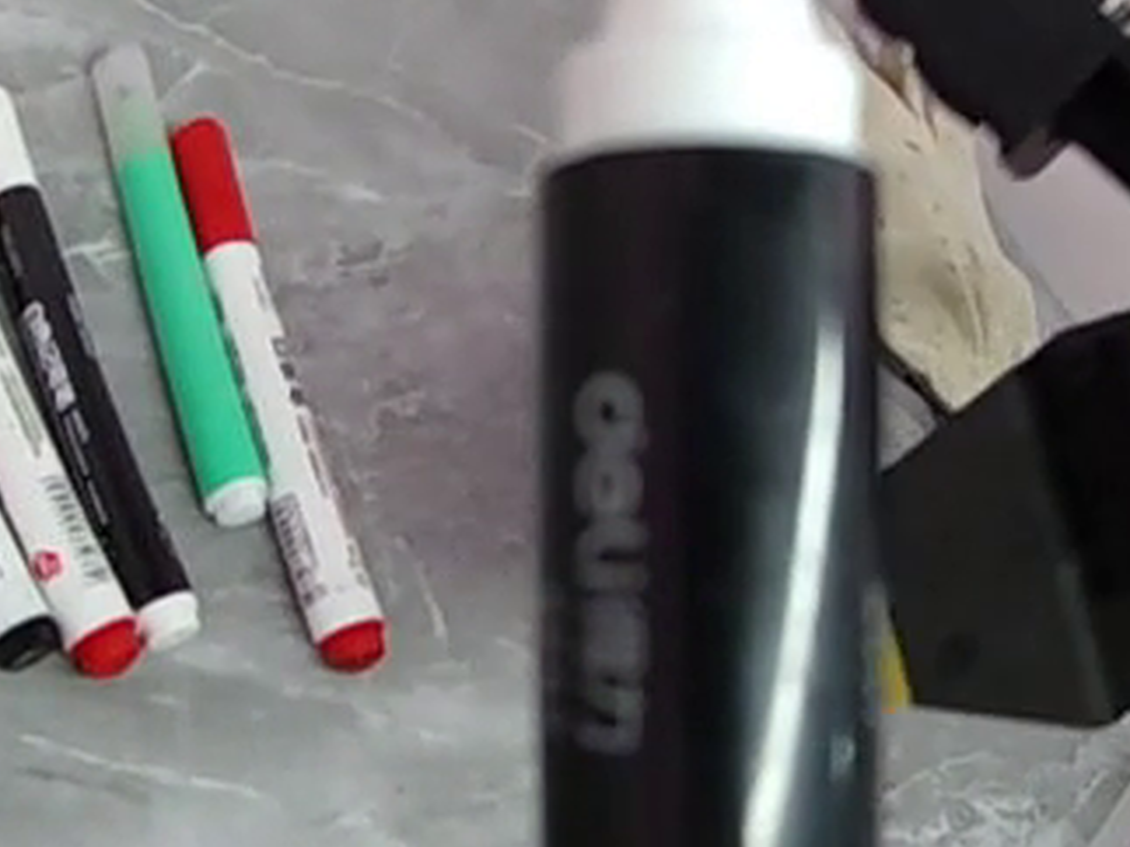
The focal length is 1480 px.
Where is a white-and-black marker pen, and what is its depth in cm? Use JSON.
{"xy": [701, 183], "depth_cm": 5.2}
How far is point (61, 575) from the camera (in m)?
0.27
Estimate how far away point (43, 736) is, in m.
0.27
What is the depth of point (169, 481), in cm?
31.5
